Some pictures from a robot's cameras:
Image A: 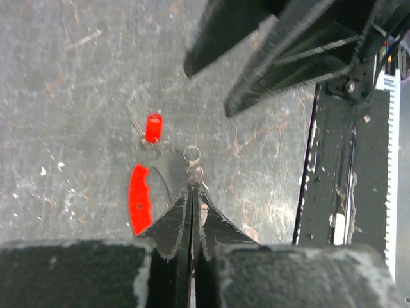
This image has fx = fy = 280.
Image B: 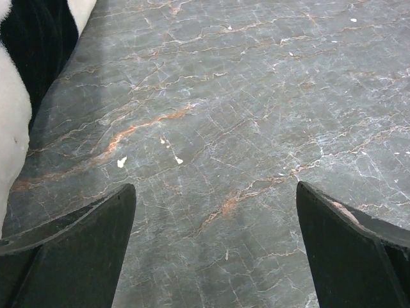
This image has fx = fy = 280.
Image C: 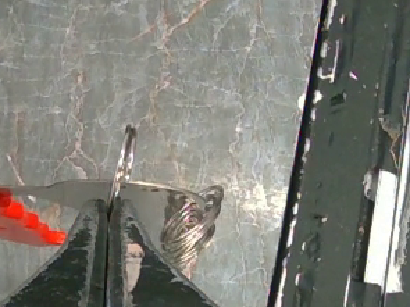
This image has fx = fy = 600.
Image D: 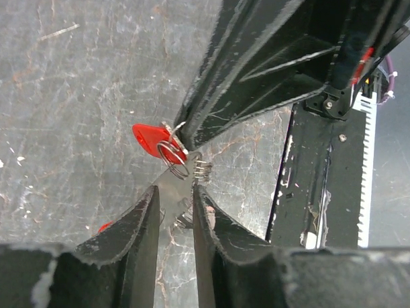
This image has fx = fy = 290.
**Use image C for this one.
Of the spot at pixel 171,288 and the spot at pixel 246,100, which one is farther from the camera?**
The spot at pixel 246,100

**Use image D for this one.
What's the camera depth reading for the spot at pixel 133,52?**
0.451 m

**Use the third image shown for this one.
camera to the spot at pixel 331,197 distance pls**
0.380 m

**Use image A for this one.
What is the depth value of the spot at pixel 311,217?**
0.374 m

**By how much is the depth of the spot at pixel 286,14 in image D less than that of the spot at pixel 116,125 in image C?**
0.260 m

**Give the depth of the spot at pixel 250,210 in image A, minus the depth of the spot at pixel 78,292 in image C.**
0.285 m

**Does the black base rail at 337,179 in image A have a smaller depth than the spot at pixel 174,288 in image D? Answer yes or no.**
No

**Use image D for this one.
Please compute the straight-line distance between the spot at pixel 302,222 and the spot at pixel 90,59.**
0.385 m

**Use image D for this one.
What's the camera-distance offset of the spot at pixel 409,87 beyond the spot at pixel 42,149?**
0.159 m

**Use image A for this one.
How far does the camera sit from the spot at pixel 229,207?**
0.372 m

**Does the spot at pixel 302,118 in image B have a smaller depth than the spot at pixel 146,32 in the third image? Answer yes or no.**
Yes

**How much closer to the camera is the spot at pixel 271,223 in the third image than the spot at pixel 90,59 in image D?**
0.061 m

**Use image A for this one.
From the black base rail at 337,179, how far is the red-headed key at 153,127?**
0.272 m

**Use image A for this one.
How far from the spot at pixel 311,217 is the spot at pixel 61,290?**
0.385 m

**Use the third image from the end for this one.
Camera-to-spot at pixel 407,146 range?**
0.239 m

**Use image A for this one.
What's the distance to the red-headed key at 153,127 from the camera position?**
0.404 m

